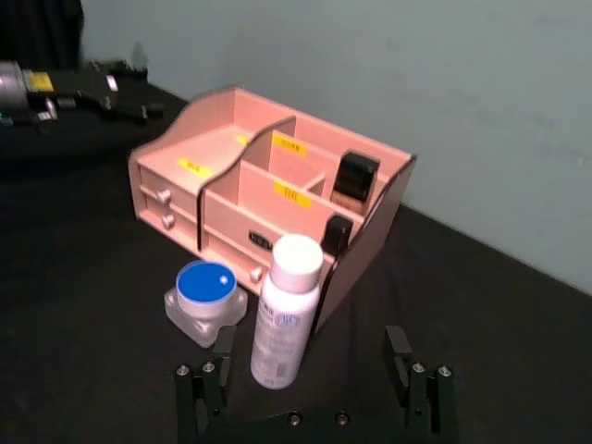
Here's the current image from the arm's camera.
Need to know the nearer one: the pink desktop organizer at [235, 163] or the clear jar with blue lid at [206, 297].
clear jar with blue lid
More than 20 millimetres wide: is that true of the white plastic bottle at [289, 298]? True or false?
true
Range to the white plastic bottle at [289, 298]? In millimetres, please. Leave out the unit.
250
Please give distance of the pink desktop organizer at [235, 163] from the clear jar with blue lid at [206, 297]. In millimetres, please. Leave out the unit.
162
